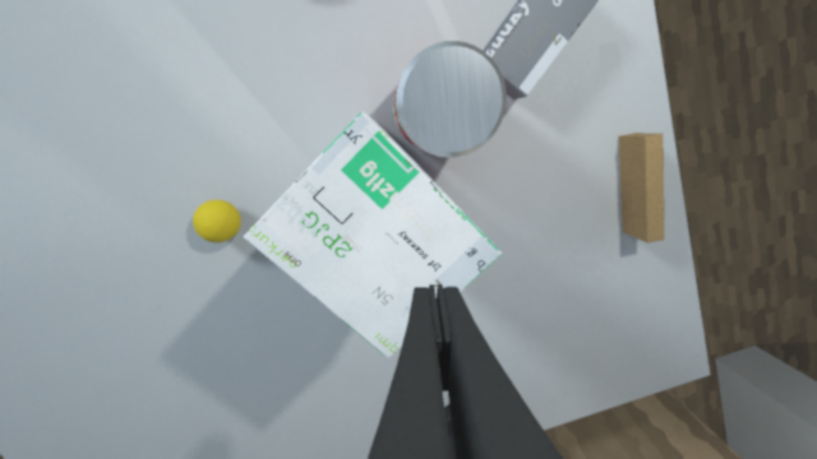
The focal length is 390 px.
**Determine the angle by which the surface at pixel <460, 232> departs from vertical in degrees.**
90°

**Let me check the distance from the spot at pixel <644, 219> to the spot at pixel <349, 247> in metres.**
0.317 metres

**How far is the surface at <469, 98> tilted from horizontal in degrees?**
0°

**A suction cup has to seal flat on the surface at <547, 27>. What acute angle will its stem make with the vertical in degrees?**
0°

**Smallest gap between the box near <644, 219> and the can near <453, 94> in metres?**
0.147 metres

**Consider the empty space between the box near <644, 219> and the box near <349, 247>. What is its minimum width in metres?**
0.182 metres

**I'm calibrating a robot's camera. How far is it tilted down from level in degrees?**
75°

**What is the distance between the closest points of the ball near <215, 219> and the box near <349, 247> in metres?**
0.082 metres

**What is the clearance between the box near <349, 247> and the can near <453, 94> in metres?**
0.009 metres

